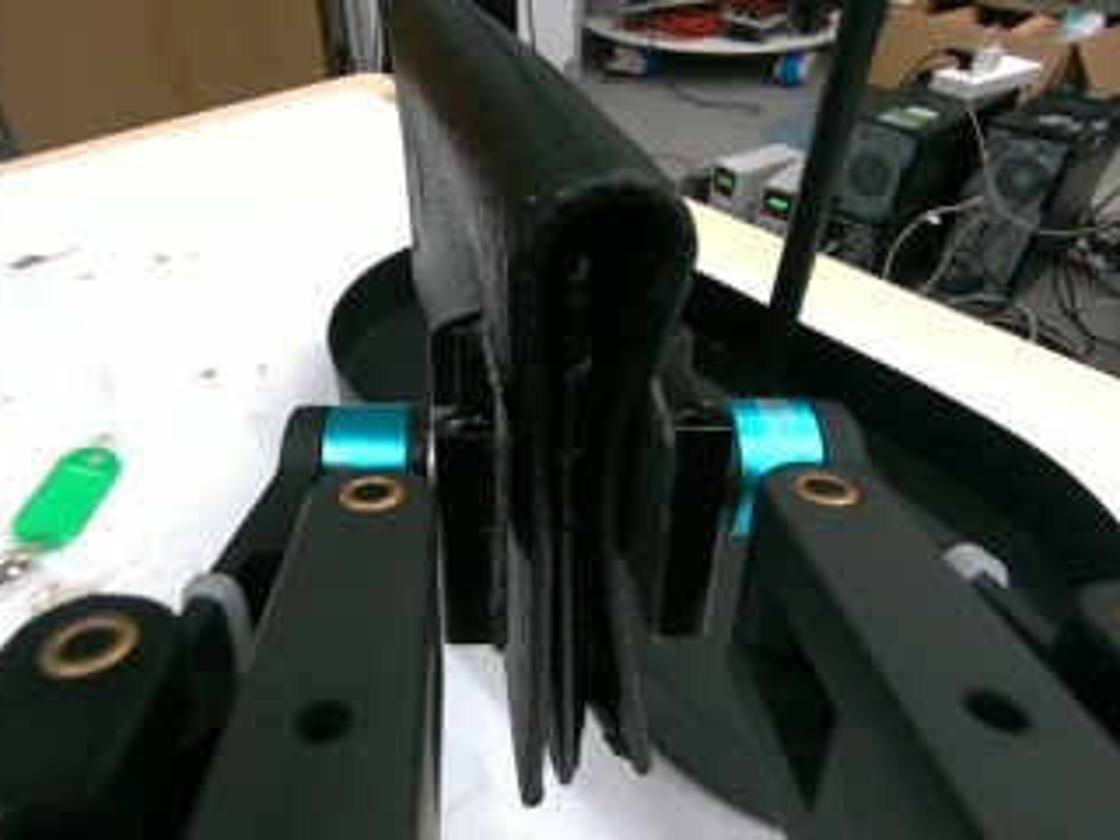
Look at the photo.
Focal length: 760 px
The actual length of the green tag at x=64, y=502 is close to 45mm.
